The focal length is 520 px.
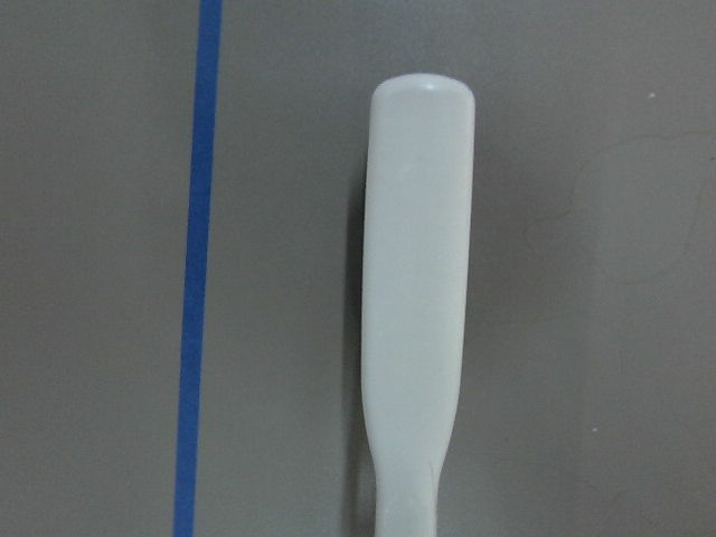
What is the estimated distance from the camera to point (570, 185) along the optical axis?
9.52 inches

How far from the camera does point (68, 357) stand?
0.246 metres

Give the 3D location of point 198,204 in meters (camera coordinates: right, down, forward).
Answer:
(-0.075, -0.029, 0.240)

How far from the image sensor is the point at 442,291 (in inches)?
7.88

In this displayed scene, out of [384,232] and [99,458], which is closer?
[384,232]

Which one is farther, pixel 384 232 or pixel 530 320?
pixel 530 320

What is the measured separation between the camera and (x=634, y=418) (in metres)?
0.253

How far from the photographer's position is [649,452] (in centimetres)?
25.5

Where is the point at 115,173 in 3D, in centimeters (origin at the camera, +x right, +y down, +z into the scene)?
(-11.2, -4.3, 23.8)

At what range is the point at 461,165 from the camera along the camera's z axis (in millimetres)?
200

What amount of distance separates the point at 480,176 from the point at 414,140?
0.057 meters

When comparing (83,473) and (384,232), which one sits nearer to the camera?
(384,232)

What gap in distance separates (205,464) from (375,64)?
207mm

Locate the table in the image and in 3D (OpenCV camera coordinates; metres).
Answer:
(559, 291), at (0.096, 0.012, 0.247)

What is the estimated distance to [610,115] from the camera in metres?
0.239

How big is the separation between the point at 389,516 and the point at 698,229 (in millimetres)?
193

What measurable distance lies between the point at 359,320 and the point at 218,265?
71mm

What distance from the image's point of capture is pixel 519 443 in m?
0.253
